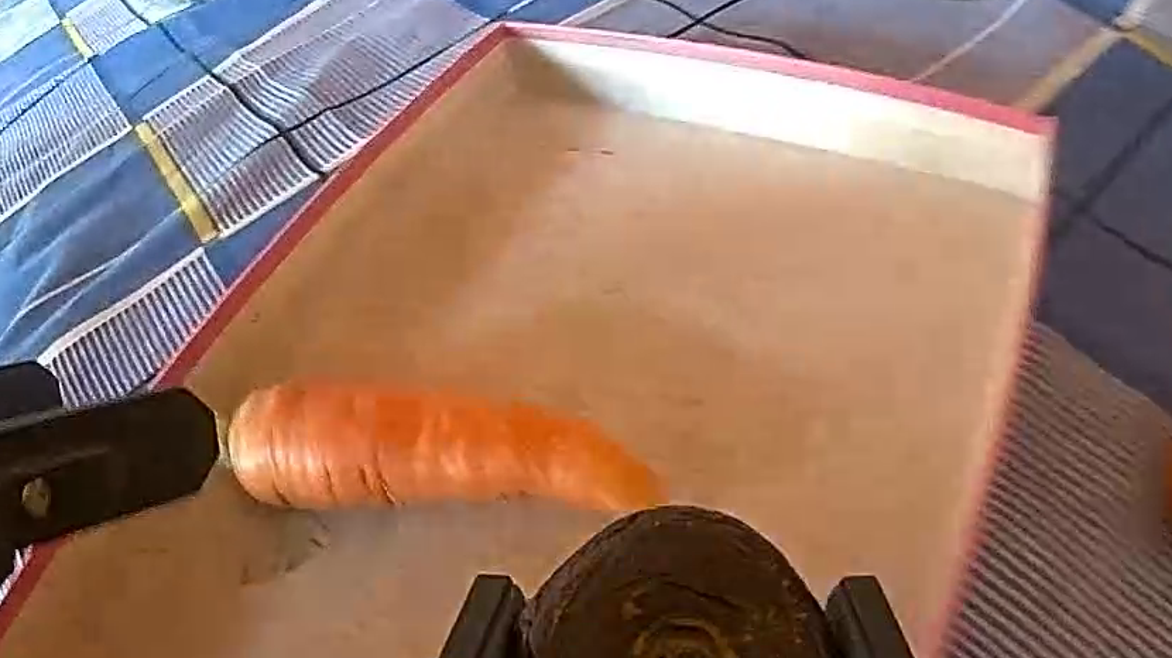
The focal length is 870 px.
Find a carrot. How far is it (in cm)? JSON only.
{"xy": [304, 441], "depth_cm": 17.8}
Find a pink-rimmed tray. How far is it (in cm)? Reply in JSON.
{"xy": [766, 268], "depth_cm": 23.6}
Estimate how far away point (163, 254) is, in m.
0.28
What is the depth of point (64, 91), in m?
0.43
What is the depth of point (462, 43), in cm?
34.9
